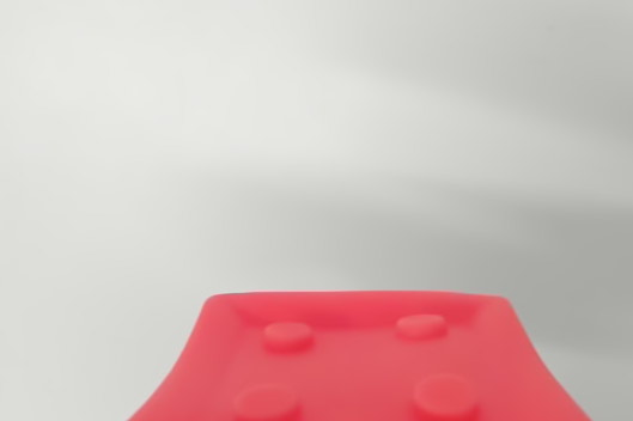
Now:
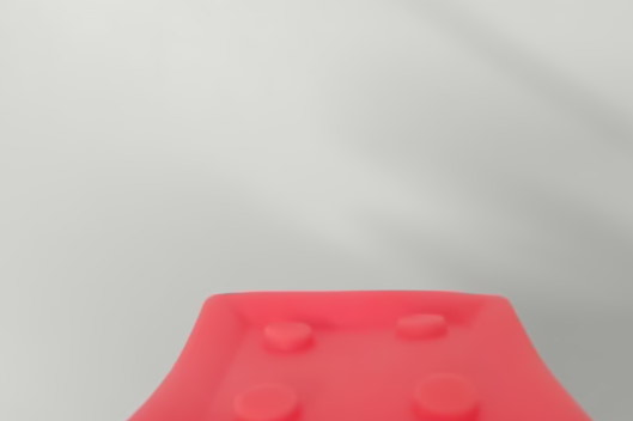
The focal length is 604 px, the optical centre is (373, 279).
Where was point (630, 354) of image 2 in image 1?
out of view
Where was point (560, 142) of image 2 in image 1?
out of view
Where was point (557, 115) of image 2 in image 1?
out of view
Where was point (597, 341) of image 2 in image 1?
out of view
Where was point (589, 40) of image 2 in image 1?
out of view
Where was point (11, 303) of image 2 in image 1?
out of view
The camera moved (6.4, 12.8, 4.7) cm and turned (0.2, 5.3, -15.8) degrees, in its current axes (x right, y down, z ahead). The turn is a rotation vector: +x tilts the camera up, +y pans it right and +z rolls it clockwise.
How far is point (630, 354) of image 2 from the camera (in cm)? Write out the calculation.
In image 1: out of view, so can't triangulate
Estimated depth: about 24.7 cm
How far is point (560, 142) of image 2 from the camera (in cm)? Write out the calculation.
In image 1: out of view, so can't triangulate
Estimated depth: about 22.3 cm
